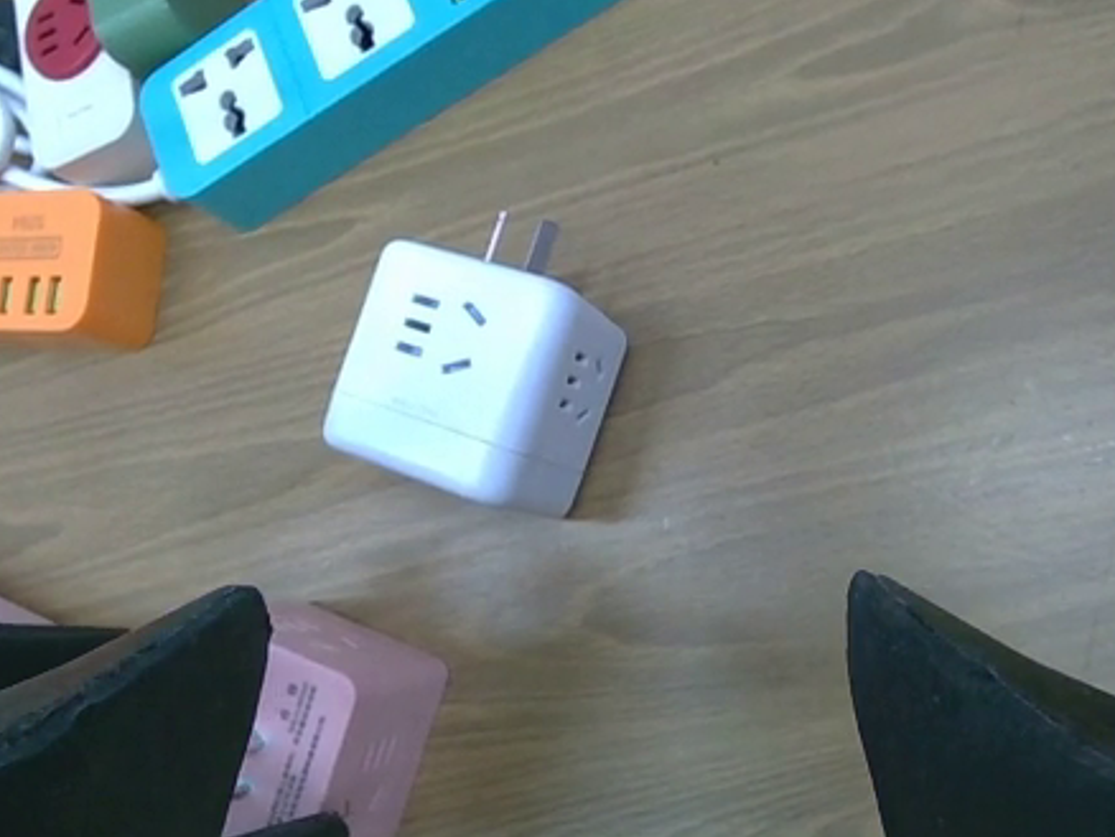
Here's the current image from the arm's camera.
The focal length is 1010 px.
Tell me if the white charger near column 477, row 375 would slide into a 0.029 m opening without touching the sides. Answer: no
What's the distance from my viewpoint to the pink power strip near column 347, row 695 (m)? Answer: Depth: 0.247 m.
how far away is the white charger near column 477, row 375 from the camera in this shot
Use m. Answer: The camera is 0.246 m from the white charger near column 477, row 375.
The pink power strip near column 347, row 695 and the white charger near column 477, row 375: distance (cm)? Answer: Roughly 8.5 cm.
